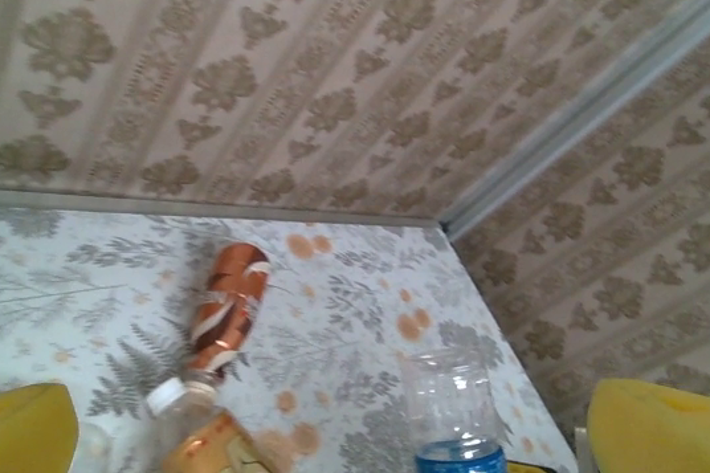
In the image seen by the wrist camera, must the arm shift upward or downward to aim at the orange label near (231, 468)? Down
How far ahead of the fingertips is the orange label near (231, 468), measured along the gripper's pointing direction in meters? Approx. 0.184 meters
How much farther forward along the approach axis is the orange-brown bottle near (231, 302) than the fingertips in meters? Approx. 0.322 meters
Relative to my gripper, is the orange-brown bottle near (231, 302) on the left or the right? Left
